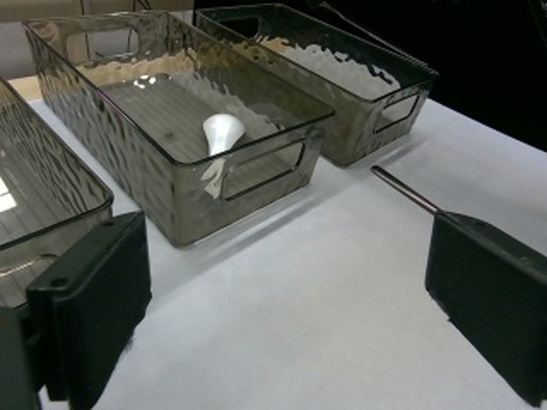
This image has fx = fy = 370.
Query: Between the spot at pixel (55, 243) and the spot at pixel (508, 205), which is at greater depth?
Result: the spot at pixel (508, 205)
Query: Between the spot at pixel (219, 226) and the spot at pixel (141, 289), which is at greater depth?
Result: the spot at pixel (219, 226)
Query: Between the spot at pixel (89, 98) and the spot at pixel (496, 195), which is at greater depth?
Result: the spot at pixel (496, 195)
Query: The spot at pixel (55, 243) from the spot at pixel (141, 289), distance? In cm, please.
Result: 10.9 centimetres
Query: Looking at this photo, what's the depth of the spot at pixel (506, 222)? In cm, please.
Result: 36.8 centimetres
